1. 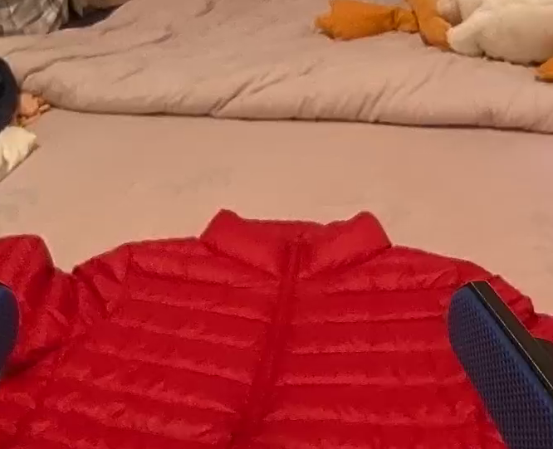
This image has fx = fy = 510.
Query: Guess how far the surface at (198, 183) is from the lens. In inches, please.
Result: 27.7 inches.
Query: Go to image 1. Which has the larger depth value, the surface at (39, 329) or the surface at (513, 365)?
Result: The surface at (39, 329).
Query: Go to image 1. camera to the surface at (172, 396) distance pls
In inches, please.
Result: 14.8 inches.
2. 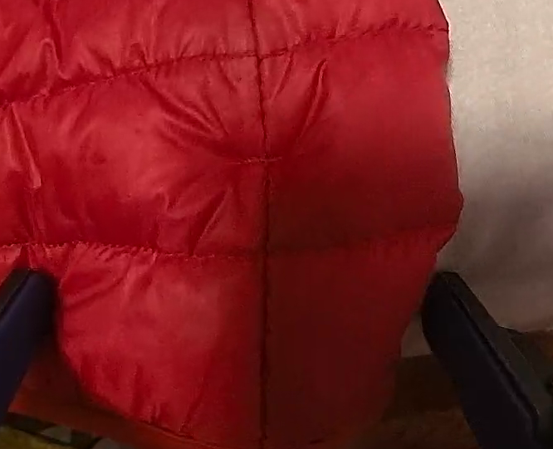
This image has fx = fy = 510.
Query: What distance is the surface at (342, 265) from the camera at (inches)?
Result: 3.9 inches.
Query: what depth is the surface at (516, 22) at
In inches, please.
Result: 3.7 inches.
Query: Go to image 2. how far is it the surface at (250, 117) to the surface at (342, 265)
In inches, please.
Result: 1.3 inches.
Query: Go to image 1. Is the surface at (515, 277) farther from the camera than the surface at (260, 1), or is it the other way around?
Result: The surface at (260, 1).
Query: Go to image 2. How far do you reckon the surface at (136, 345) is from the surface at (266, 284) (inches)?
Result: 1.2 inches.
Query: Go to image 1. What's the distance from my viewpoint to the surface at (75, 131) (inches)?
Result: 35.0 inches.
